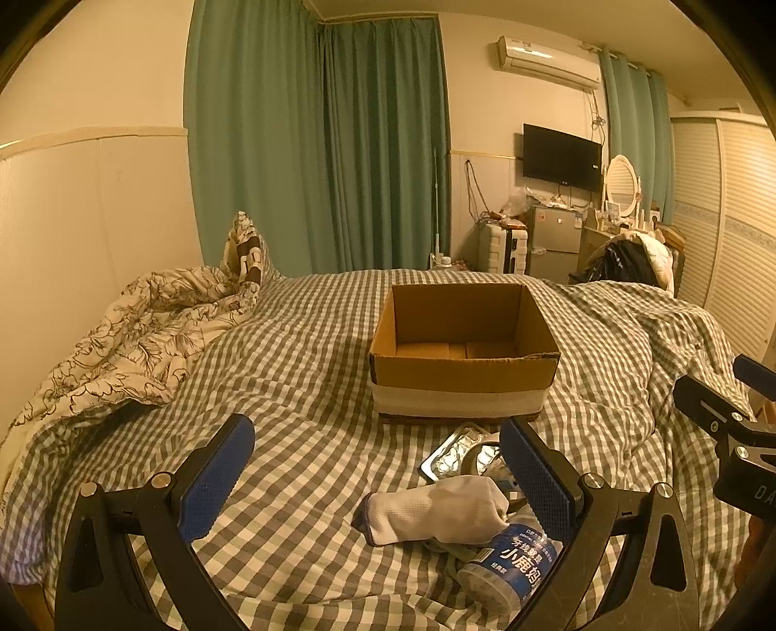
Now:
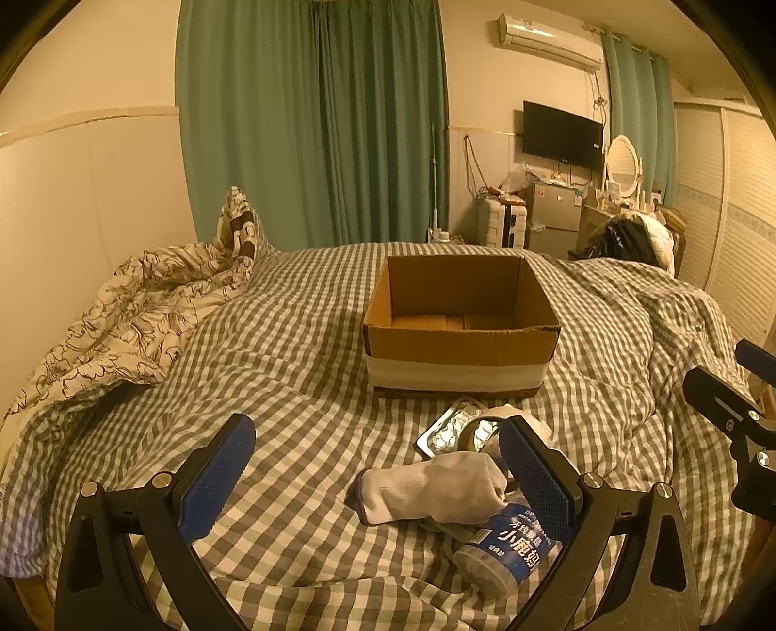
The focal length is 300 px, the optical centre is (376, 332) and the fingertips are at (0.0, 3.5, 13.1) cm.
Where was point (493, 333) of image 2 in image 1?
[495, 361]
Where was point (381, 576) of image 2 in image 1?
[387, 594]
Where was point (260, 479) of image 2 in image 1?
[270, 502]
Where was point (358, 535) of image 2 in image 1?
[364, 555]
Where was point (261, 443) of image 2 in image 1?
[270, 467]
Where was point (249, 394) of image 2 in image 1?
[257, 419]
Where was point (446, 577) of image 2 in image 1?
[450, 595]
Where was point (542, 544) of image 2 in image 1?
[543, 561]
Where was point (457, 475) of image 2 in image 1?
[460, 498]
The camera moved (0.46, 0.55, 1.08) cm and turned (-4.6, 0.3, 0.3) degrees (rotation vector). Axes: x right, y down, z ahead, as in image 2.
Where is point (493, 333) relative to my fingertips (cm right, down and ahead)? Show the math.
Same point in image 1: (495, 361)
Lens distortion: small
Without the rotation = (495, 361) rotated by (4.6, -0.3, -0.3) degrees = (493, 336)
Parallax in y = 336 − 333 = 3 px, too small to triangulate
Estimated depth ≈ 28.4 cm
Right of the camera ≈ 11.7 cm
Down from the camera ≈ 0.1 cm
Offset = (right, down, depth) − fingertips = (11.7, 0.1, 28.4) − (0.0, 3.5, 13.1) = (11.7, -3.4, 15.3) cm
Between the fingers? no
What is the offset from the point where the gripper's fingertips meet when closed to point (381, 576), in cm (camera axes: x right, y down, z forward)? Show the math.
Same point in image 1: (387, 594)
Lens distortion: too large to triangulate
Estimated depth ≈ 15.6 cm
Right of the camera ≈ 0.4 cm
Down from the camera ≈ 16.9 cm
Offset = (right, down, depth) − fingertips = (0.4, 16.9, 15.6) − (0.0, 3.5, 13.1) = (0.4, 13.4, 2.5) cm
Between the fingers? no
